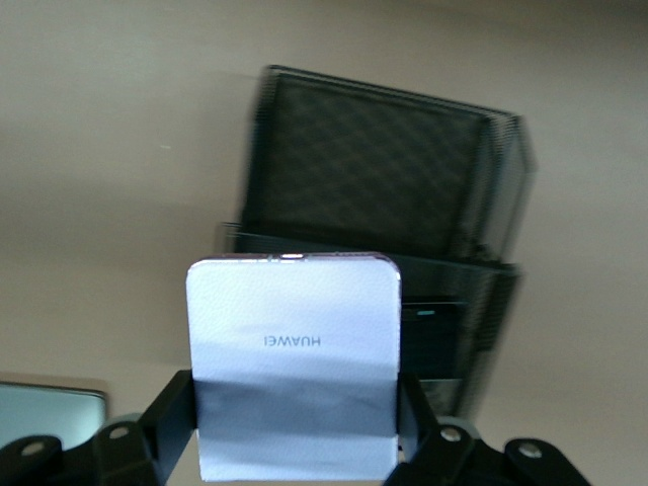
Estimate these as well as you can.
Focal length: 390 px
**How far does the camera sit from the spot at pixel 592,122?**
454mm

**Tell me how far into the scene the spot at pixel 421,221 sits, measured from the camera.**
477mm

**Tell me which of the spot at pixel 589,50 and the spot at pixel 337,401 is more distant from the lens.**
the spot at pixel 589,50

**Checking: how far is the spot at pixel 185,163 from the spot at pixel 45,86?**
160mm

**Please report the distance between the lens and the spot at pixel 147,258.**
472mm

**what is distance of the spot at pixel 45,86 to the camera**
409mm

